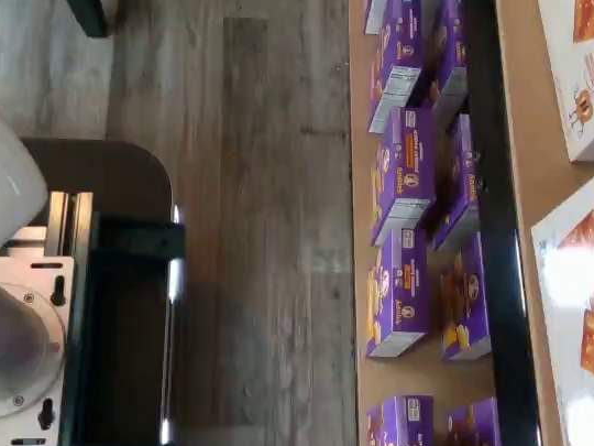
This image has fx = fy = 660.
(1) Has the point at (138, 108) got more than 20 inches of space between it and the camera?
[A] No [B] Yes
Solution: [B] Yes
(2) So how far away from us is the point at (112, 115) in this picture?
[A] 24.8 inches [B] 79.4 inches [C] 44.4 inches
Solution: [C] 44.4 inches
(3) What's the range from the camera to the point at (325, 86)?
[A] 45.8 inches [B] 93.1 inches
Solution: [A] 45.8 inches
